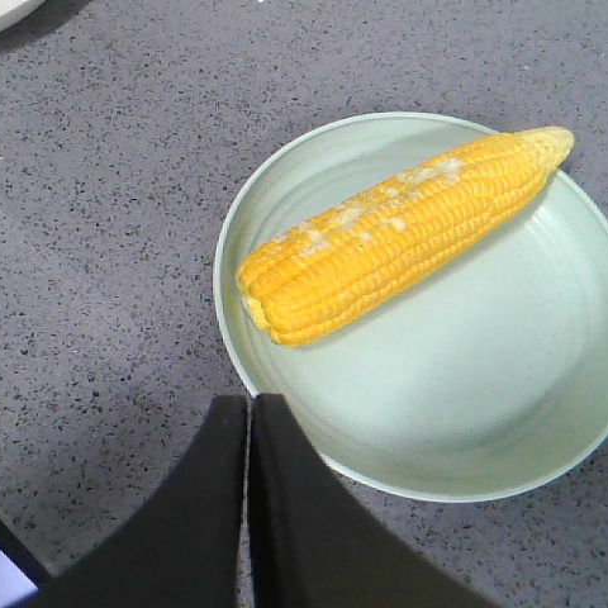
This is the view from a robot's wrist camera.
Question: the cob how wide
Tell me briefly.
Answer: To grasp the cob, the gripper must open about 1.8 in.

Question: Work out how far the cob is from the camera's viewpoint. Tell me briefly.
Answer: The z-distance from the camera to the cob is 10.7 in.

